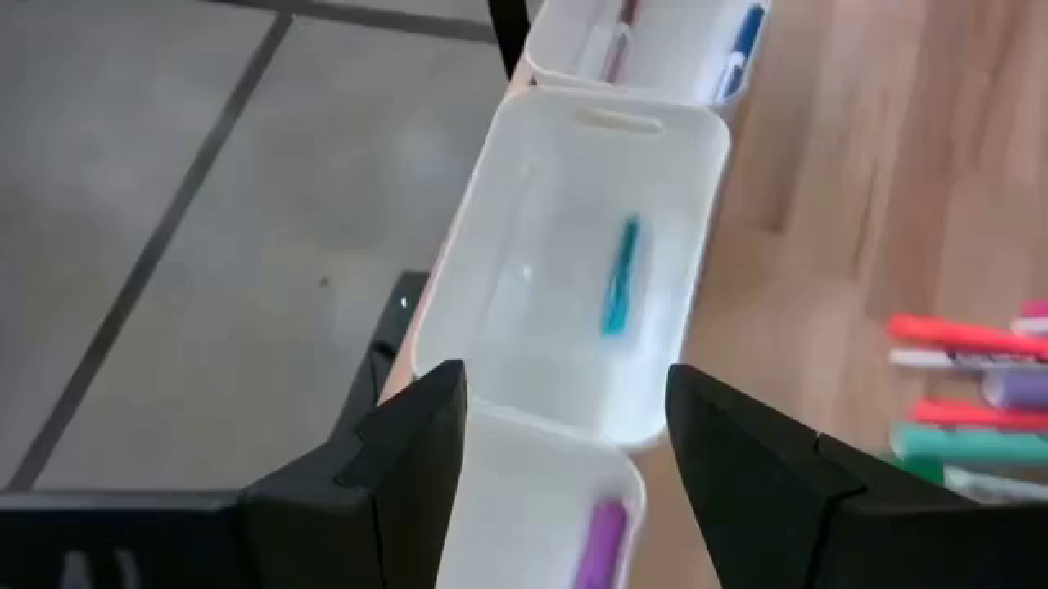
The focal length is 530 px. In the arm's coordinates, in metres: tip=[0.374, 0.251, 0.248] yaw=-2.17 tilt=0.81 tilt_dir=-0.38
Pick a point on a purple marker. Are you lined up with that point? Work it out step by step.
Purple marker: at (598, 542)
Spot straight below the gripper: (626, 481)
Offset right in the picture ≈ -0.021 m
Offset up in the picture ≈ -0.026 m
Picture right, in the arm's axes = (cos(yaw), sin(yaw)) = (cos(-2.17), sin(-2.17)) = (-0.564, -0.826)
Picture up, in the arm's axes = (-sin(yaw), cos(yaw)) = (0.826, -0.564)
Move = offset right × picture right + offset up × picture up = -0.021 × (-0.564, -0.826) + (-0.026) × (0.826, -0.564) = (-0.010, 0.032) m
New position = tip + move = (0.374, 0.251) + (-0.010, 0.032) = (0.364, 0.283) m
Length of the move = √((-0.010)² + 0.032²) = 0.034 m
Lined up (within 0.02 m)? 0.034 ≥ 0.02, so no
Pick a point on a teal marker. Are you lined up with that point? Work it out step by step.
Teal marker: at (623, 277)
Spot straight below the gripper: (626, 481)
Offset right in the picture ≈ 0.005 m
Offset up in the picture ≈ 0.131 m
Picture right, in the arm's axes = (cos(yaw), sin(yaw)) = (cos(-2.17), sin(-2.17)) = (-0.564, -0.826)
Picture up, in the arm's axes = (-sin(yaw), cos(yaw)) = (0.826, -0.564)
Move = offset right × picture right + offset up × picture up = 0.005 × (-0.564, -0.826) + 0.131 × (0.826, -0.564) = (0.105, -0.078) m
New position = tip + move = (0.374, 0.251) + (0.105, -0.078) = (0.479, 0.173) m
Length of the move = √(0.105² + (-0.078)²) = 0.131 m
Lined up (within 0.02 m)? 0.131 ≥ 0.02, so no
